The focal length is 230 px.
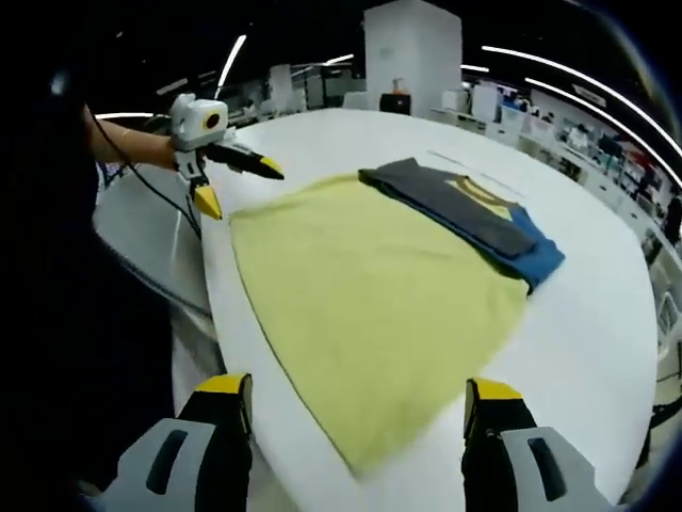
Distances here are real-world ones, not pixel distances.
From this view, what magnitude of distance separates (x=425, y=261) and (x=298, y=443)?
0.205 meters

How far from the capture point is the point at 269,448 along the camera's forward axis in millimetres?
115

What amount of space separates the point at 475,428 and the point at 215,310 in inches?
9.26

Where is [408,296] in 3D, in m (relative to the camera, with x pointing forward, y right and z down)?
(0.203, 0.050, 0.020)

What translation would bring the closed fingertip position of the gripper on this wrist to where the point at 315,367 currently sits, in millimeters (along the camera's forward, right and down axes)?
(33, -40, 15)

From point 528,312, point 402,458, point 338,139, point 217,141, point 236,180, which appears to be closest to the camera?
point 402,458

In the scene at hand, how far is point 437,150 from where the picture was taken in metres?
0.540

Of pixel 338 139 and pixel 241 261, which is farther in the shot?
pixel 338 139

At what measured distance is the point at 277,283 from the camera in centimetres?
22.3

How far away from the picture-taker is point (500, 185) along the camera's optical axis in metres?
0.392

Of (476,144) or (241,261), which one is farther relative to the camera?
(476,144)

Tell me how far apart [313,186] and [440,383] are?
0.344 metres

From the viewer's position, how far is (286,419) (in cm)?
13.2

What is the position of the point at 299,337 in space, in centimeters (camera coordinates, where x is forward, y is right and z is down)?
(17.9, -4.4, 5.2)

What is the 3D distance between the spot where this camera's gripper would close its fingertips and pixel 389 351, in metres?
0.042

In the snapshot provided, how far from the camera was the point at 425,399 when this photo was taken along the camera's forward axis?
0.135m

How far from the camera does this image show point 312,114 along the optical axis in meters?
1.331

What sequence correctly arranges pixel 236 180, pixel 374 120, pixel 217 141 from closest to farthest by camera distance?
1. pixel 217 141
2. pixel 236 180
3. pixel 374 120

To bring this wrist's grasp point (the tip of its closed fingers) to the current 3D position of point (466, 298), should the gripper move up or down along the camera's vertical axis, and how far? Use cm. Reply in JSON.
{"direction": "up", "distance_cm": 3.3}

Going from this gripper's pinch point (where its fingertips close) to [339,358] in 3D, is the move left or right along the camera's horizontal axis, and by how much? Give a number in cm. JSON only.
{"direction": "left", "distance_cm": 2.2}

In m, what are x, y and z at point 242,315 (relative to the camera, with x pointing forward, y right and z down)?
(0.197, -0.107, 0.039)

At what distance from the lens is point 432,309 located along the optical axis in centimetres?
19.0

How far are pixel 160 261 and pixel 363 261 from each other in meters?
0.225

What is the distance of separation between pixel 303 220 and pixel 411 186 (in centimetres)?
18.5

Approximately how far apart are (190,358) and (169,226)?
0.595ft

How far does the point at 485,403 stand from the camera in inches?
2.86
